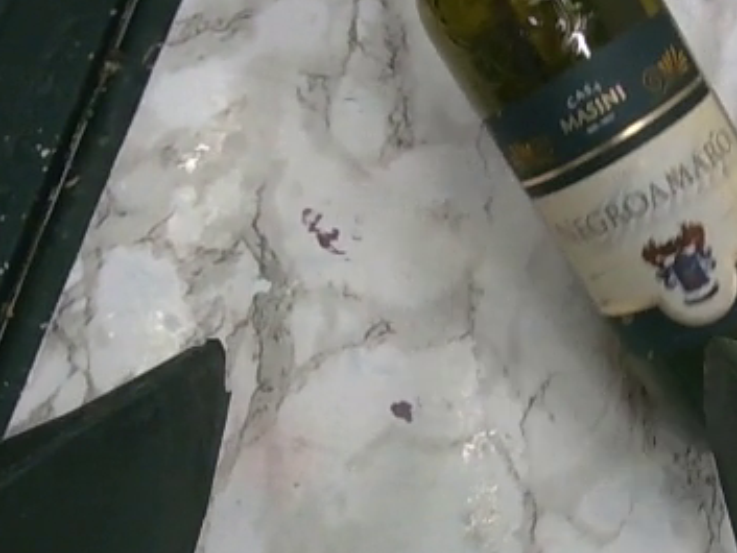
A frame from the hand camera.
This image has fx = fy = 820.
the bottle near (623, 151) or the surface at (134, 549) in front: The surface at (134, 549)
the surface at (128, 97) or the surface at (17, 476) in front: The surface at (17, 476)
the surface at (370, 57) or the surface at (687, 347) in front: The surface at (687, 347)
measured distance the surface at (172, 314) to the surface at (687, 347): 7.8 inches
